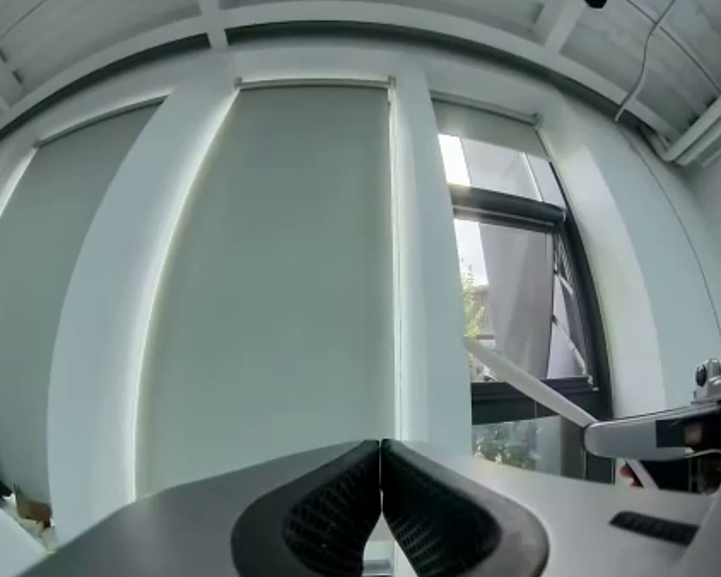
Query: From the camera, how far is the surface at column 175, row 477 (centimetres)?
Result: about 54.6 cm
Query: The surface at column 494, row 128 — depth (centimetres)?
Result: about 123.0 cm
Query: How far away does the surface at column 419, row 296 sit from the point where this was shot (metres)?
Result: about 0.581 m
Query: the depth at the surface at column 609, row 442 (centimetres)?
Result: about 11.6 cm
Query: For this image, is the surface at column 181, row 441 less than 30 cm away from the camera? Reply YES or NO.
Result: NO
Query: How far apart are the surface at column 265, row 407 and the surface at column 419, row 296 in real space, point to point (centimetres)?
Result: about 50.1 cm
